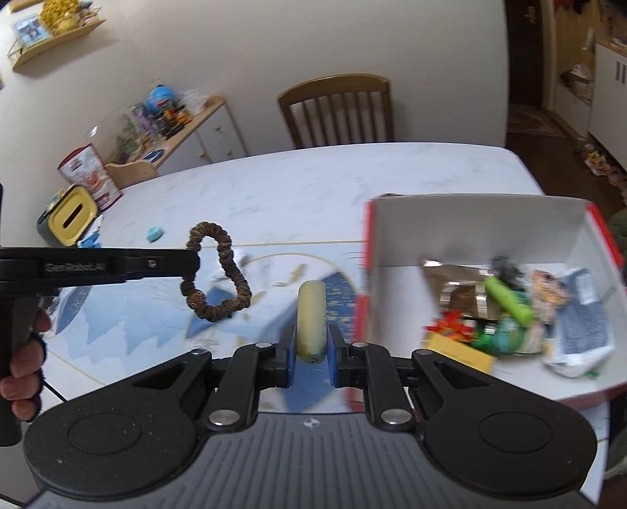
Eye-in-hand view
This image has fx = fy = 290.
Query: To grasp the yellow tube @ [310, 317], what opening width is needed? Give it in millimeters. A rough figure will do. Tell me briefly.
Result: In reality, the yellow tube @ [310, 317] is 15 mm wide.
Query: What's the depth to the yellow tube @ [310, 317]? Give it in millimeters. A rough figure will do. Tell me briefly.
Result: The yellow tube @ [310, 317] sits 145 mm from the camera.
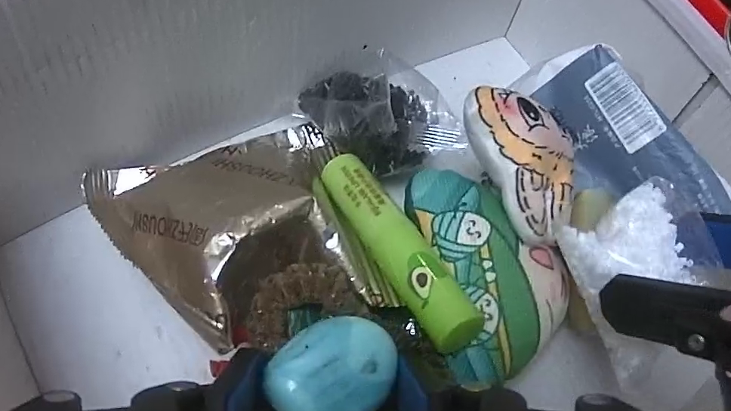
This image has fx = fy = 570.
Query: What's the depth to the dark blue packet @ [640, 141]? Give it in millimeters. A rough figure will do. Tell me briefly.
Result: The dark blue packet @ [640, 141] sits 188 mm from the camera.
